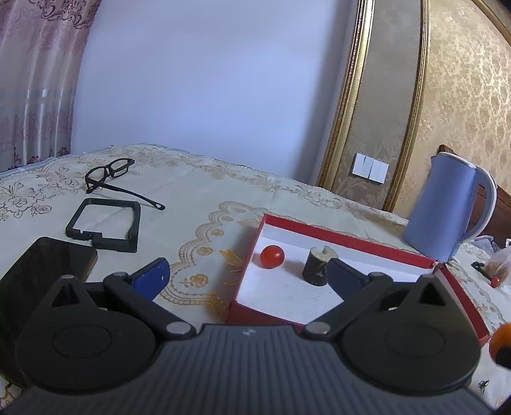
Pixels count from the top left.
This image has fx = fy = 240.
**Question:** Out of the dark sugarcane stub and the blue kettle, which one is the farther away?
**Answer:** the blue kettle

**Question:** Estimate the distance from the camera to the red box.
**Answer:** 12.6 in

**Question:** The cherry tomato: how wide?
**Answer:** 1.1 in

**Question:** What's the distance between the red box at (351,238) and the cherry tomato at (271,256)?
**Answer:** 5.4 in

